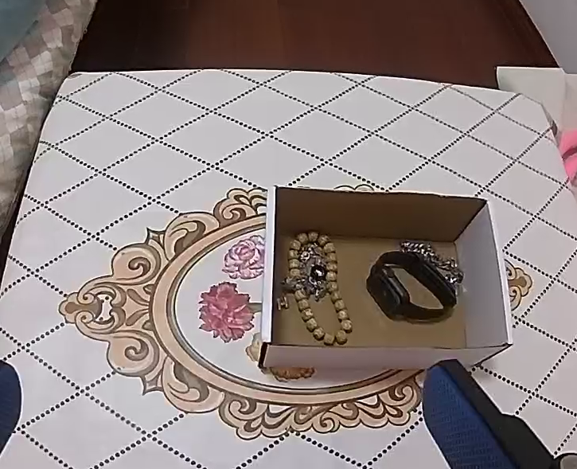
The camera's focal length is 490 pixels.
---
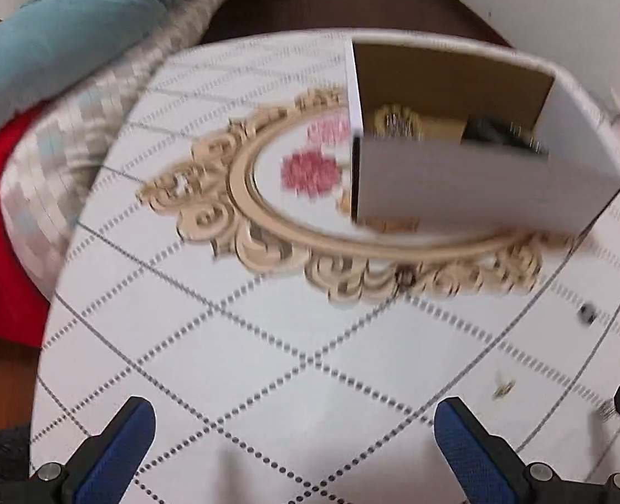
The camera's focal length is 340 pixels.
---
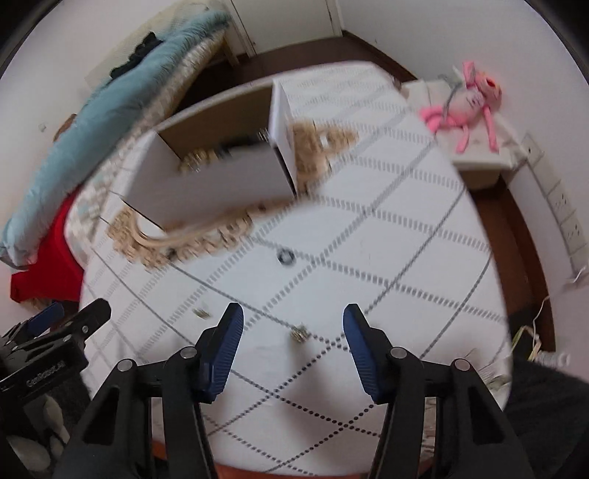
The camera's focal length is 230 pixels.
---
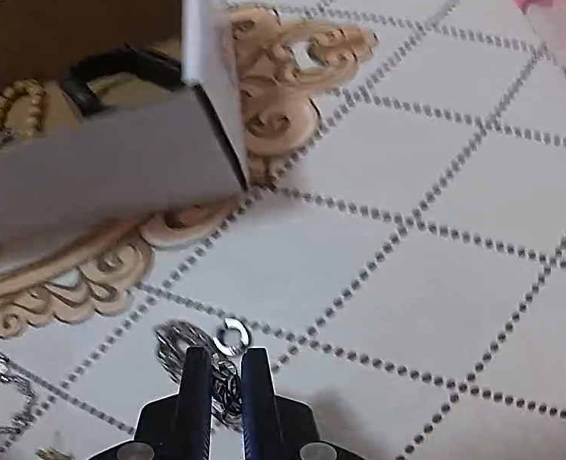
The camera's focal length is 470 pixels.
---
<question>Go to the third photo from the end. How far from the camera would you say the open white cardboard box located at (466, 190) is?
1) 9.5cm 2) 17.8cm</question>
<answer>2</answer>
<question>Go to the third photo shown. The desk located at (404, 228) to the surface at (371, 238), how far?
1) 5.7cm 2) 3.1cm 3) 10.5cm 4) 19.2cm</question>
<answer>2</answer>
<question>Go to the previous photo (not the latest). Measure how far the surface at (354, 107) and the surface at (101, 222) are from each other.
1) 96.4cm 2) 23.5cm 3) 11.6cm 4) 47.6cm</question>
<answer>4</answer>
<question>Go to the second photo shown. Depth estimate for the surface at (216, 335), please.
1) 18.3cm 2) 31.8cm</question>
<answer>1</answer>
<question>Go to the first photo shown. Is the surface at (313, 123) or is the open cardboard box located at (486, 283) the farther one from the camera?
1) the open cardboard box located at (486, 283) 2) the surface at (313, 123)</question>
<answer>2</answer>
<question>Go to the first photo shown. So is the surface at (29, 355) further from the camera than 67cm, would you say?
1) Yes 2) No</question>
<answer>2</answer>
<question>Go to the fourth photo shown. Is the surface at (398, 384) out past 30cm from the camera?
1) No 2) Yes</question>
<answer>1</answer>
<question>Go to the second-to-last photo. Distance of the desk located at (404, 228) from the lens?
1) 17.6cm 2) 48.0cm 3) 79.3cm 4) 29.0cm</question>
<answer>1</answer>
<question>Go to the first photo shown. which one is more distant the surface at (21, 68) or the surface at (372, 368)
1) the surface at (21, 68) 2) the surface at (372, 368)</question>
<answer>1</answer>
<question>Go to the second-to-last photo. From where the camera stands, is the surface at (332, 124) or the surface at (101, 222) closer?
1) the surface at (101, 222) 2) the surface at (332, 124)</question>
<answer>2</answer>
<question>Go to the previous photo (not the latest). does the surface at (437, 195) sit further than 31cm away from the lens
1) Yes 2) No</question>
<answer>2</answer>
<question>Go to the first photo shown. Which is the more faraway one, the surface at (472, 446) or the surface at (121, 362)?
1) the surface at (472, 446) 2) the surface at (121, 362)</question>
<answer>2</answer>
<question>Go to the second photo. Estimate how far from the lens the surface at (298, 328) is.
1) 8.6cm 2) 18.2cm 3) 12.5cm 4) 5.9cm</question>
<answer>2</answer>
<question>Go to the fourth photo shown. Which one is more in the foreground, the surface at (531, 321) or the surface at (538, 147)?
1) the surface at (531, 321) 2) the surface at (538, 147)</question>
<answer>1</answer>
